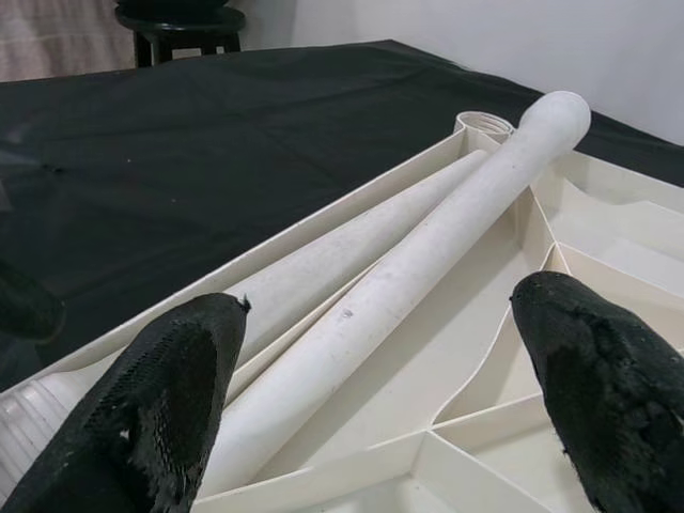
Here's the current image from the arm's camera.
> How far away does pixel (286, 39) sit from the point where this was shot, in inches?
About 36 in from the camera.
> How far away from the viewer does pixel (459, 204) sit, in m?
That's 0.27 m.
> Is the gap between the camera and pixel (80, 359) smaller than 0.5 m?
Yes.
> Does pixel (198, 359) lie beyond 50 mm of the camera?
Yes.
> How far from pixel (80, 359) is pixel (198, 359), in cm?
~14 cm
